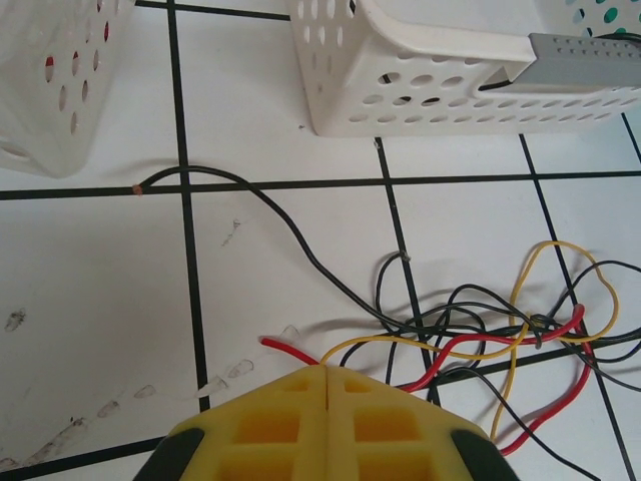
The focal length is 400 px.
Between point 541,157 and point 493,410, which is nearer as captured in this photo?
point 493,410

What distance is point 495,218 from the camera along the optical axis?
0.22 meters

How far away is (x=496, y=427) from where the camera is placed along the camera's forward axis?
0.597ft

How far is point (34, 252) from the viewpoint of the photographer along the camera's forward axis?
150mm

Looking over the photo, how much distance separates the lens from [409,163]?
21.2cm

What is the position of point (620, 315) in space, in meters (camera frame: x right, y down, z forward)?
(0.173, 0.042, 0.225)

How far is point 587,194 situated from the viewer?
245 mm

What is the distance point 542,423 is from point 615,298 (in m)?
0.09

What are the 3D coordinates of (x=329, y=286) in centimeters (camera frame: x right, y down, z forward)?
(0.5, 2.0, 18.0)

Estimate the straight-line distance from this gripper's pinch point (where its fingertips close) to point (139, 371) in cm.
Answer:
8.9

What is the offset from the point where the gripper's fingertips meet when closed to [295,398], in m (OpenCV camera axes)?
(-0.006, -0.005, -0.019)

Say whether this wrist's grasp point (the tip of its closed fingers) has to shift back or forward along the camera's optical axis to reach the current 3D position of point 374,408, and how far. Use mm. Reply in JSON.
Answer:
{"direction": "back", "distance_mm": 22}

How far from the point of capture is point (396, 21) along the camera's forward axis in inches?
4.81

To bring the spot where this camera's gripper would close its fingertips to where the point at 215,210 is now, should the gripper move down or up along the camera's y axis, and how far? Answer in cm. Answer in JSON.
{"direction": "up", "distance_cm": 4.8}

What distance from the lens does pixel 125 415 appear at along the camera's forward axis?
143 millimetres

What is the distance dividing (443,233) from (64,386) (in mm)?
178

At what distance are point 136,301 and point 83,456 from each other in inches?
2.19

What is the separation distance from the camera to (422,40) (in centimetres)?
12.4

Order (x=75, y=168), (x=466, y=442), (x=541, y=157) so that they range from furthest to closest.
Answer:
(x=541, y=157), (x=75, y=168), (x=466, y=442)

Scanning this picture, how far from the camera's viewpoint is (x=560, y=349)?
0.21 meters

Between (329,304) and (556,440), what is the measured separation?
5.17 inches

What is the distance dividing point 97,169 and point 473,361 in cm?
19.0

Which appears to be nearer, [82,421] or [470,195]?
[82,421]

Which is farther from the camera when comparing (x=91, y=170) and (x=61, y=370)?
(x=91, y=170)

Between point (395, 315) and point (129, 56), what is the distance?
17.3 centimetres

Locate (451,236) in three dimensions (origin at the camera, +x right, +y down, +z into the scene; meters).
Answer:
(0.069, -0.003, 0.206)

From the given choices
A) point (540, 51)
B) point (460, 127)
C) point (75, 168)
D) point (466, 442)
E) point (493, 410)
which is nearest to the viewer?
point (466, 442)
